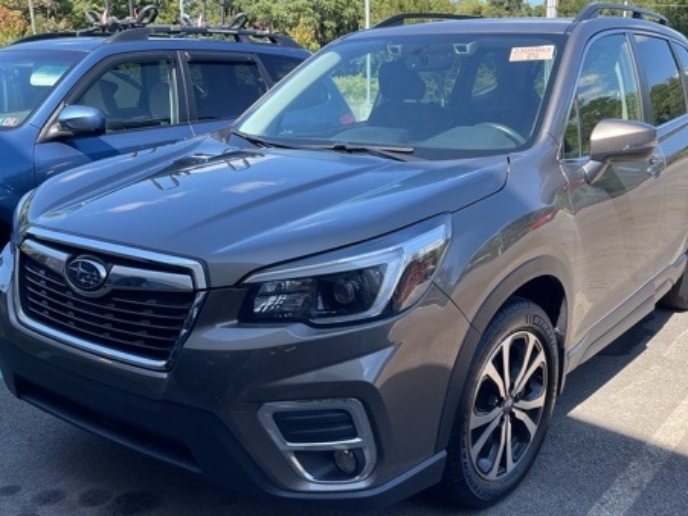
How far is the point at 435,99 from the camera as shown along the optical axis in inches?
144

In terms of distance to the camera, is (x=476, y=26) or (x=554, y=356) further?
(x=476, y=26)

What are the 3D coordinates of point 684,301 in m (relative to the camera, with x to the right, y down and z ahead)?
(2.35, 0.30, 5.38)

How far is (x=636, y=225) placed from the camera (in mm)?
3863

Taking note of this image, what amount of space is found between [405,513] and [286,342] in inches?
42.1

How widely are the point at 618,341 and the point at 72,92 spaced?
3.77m

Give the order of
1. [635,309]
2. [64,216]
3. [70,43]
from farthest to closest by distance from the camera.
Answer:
[70,43]
[635,309]
[64,216]

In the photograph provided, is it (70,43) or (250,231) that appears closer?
(250,231)

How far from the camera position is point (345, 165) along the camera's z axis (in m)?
3.11

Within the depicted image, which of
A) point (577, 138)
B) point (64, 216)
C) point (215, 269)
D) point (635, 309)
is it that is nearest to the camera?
point (215, 269)

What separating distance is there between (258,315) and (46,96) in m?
3.24

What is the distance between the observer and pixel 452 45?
3855mm

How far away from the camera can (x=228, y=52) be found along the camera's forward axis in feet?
19.9

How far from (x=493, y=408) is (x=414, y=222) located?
0.86 m

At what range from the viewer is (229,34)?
6594 mm

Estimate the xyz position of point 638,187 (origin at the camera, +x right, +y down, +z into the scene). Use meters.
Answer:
(1.44, -0.35, 3.85)

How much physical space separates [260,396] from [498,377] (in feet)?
3.27

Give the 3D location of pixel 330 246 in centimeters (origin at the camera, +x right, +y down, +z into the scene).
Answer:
(-4, -3, 243)

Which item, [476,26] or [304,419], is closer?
[304,419]

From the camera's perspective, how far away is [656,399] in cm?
407

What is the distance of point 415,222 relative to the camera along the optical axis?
101 inches

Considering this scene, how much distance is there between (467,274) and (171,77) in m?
3.69

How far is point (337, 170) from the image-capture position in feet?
10.0
